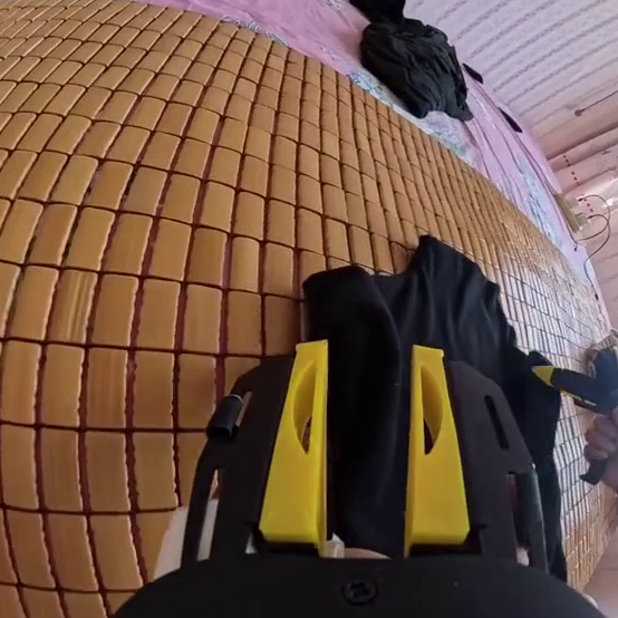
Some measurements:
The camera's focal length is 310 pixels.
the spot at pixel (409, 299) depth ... 9.7 inches
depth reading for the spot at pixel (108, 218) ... 6.6 inches
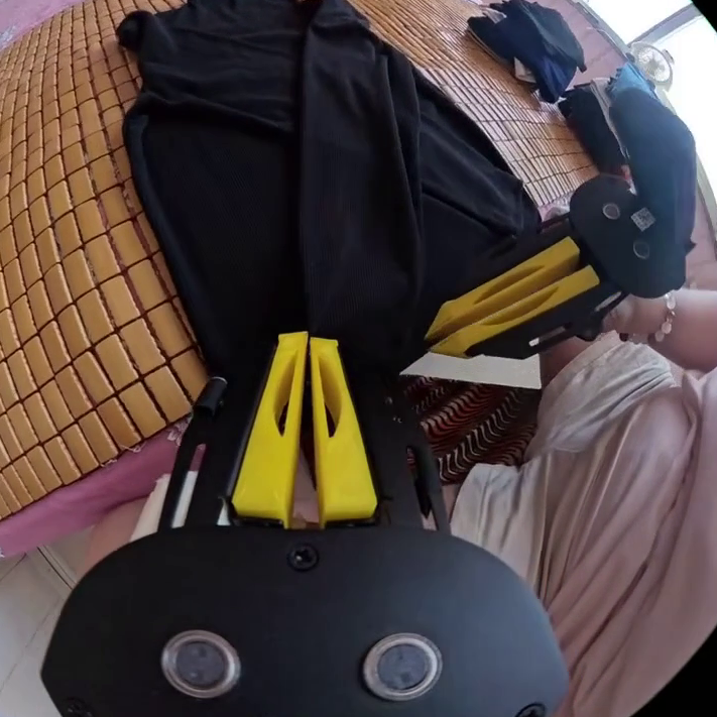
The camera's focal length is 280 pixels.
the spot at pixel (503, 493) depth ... 9.6 inches
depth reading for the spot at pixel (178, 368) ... 7.1 inches
